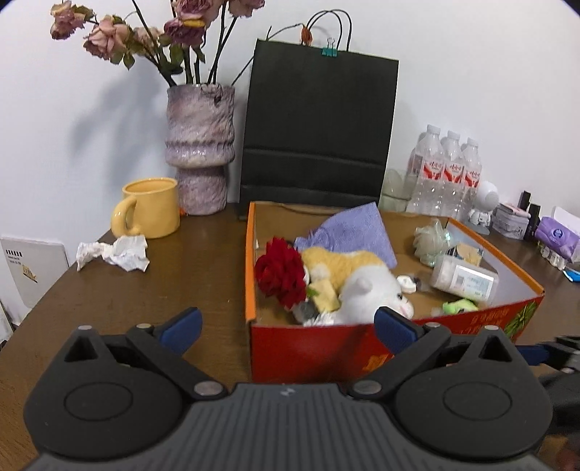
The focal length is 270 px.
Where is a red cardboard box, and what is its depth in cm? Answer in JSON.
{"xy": [289, 352], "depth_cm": 17.0}
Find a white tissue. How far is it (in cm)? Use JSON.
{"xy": [127, 250], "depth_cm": 32.2}
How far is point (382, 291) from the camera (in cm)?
20.8
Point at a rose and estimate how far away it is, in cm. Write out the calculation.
Position in the image: (278, 272)
Opposite edges: (259, 257), (305, 286)
Apparent size = √((305 - 259)² + (286 - 257)²) = 54 px
Physical size ≈ 4.6 cm
Distance = focal length × physical size / apparent size = 270 × 4.6 / 54 = 23.0 cm
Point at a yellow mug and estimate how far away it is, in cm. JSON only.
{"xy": [148, 211], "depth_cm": 37.0}
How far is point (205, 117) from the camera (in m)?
0.402
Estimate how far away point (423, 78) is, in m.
0.480
